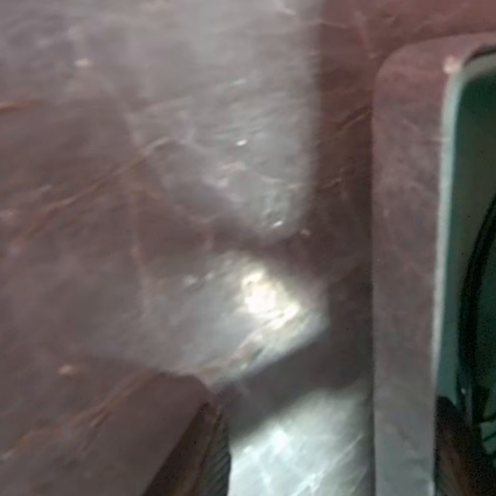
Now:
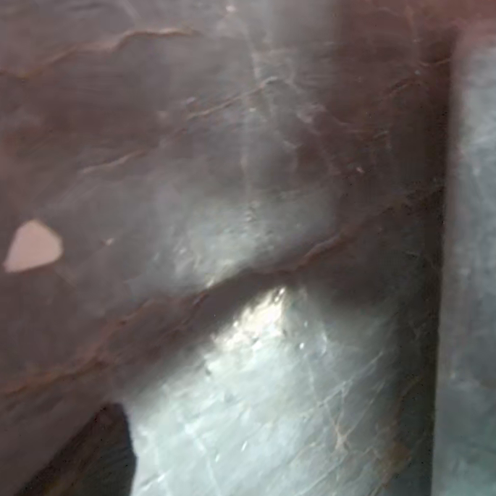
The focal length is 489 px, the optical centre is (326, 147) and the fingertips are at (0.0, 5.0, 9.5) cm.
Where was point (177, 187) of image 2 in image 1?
[44, 297]
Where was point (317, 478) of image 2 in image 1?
out of view
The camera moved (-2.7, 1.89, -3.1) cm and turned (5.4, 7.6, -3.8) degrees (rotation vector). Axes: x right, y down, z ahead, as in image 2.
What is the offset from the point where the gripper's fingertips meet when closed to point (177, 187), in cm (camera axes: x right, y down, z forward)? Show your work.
Match in image 1: (44, 297)
Lens distortion: small
Without the rotation = (44, 297) rotated by (-5.4, -7.6, 3.8) degrees = (-75, 342)
Shift in x = -75 − 177 = -252 px
Pixels from centre = -75 − 326 = -401 px
Depth = (focal length × move right − pixels from centre × move ahead) / shift = (489 × (-2.7) − (-401) × (-3.1)) / (-252) = (-1320.3 − 1243.1) / (-252) = -2563.4 / (-252) = 10.2 cm
Right of the camera = (x − centre x) × depth / focal length = (177 − 326) × 10.2 / 489 = -3.1 cm
Down from the camera = (y − centre y) × depth / focal length = (187 − 147) × 10.2 / 489 = 0.8 cm
Offset = (right, down, depth) − fingertips = (-3.1, 0.8, 10.2) − (0.0, 5.0, 9.5) = (-3.1, -4.2, 0.7) cm
Is that point where the fingertips would close? no
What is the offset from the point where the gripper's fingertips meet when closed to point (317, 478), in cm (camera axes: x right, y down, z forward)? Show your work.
Match in image 1: out of view, so can't triangulate
Depth by eye ≈ 13.2 cm
Right of the camera ≈ -0.2 cm
Down from the camera ≈ 8.4 cm
Offset = (right, down, depth) − fingertips = (-0.2, 8.4, 13.2) − (0.0, 5.0, 9.5) = (-0.2, 3.4, 3.7) cm
Is that point where the fingertips would close? no
